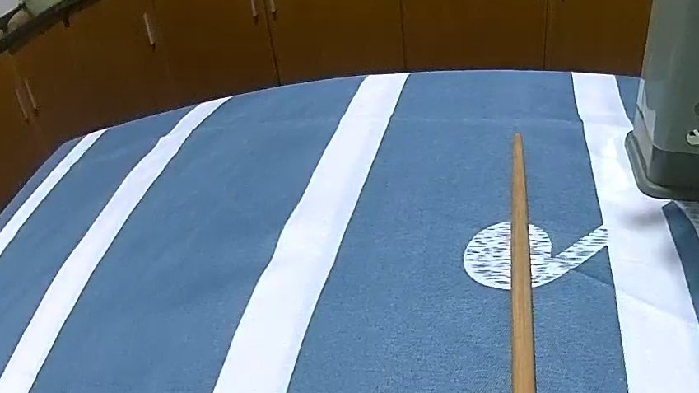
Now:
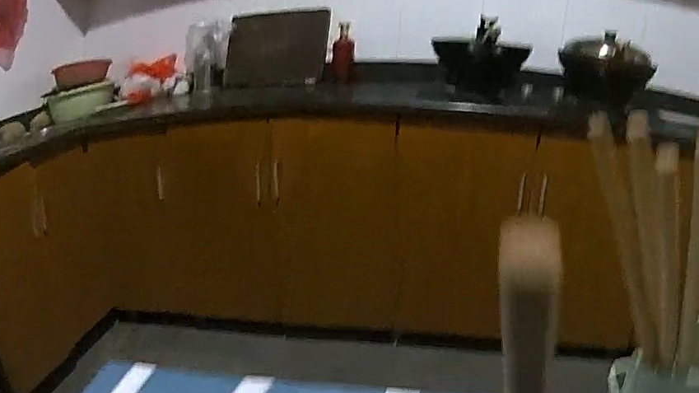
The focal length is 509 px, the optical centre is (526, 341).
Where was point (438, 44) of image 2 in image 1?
out of view
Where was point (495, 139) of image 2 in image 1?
out of view
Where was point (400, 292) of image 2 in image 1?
hidden
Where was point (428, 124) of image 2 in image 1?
out of view
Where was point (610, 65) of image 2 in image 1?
out of view
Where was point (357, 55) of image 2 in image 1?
out of view
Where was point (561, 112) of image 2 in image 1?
out of view
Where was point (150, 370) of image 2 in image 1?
[103, 129]
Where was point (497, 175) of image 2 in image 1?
out of view
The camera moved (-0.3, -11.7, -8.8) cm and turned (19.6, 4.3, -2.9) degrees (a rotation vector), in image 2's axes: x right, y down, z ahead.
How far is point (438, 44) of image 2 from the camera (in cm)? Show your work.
In image 1: out of view, so can't triangulate
Estimated depth ≈ 132.4 cm
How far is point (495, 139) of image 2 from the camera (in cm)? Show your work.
In image 1: out of view, so can't triangulate
Estimated depth ≈ 126.7 cm
